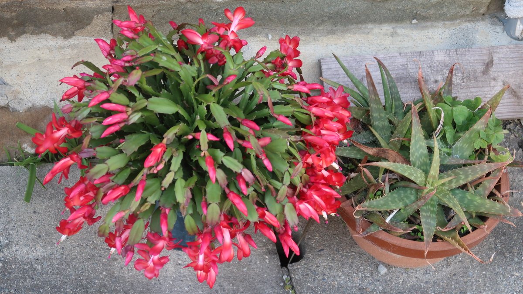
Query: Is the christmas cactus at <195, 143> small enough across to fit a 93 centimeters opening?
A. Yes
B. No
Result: A. Yes
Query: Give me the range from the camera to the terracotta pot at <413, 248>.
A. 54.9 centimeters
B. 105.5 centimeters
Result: B. 105.5 centimeters
